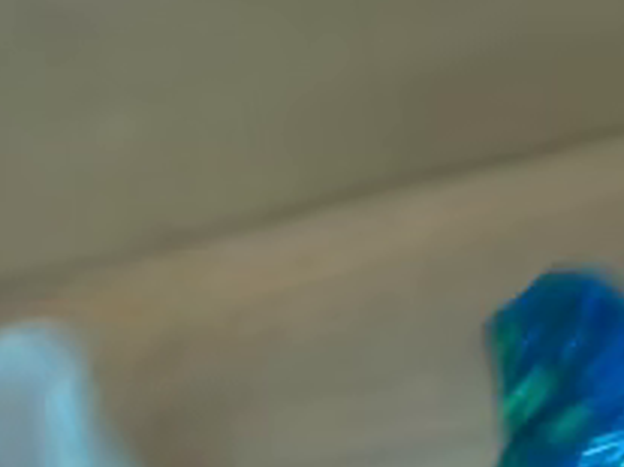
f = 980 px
How far away from the viewer does the spot at (477, 79) sit? Round it. Answer: 54 centimetres
Tell me which of the spot at (547, 314) and the spot at (290, 140) sits nearer to the lens. Answer: the spot at (547, 314)
Tell me if the spot at (574, 76) is farther away than the spot at (535, 314). (Y/N) Answer: Y
How far away does the spot at (447, 224) sit from the point where this was shot? Round it. Answer: 57 centimetres
In this picture, how far from the camera is the spot at (504, 278)? Round it. Answer: 54 centimetres
